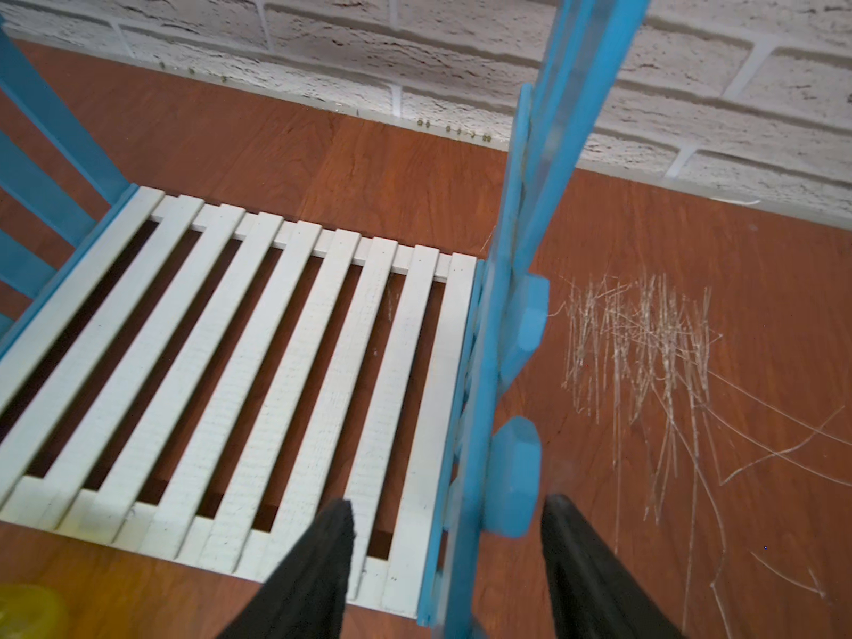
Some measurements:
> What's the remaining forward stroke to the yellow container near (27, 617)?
approximately 0.025 m
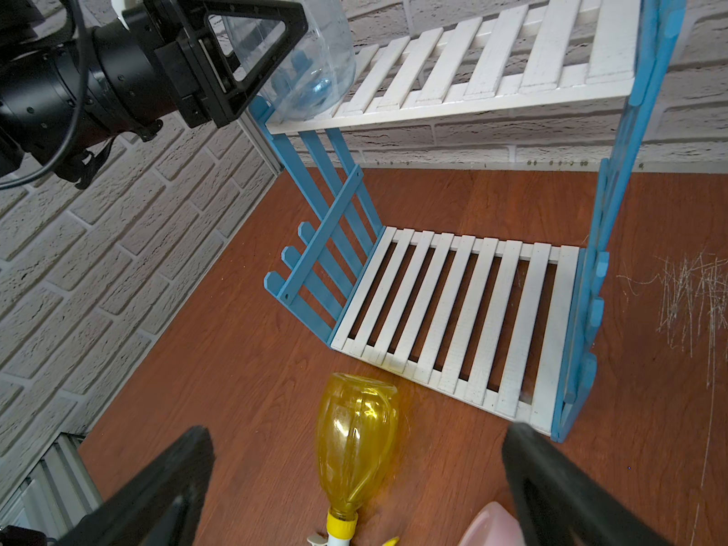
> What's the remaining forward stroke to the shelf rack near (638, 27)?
approximately 0.137 m
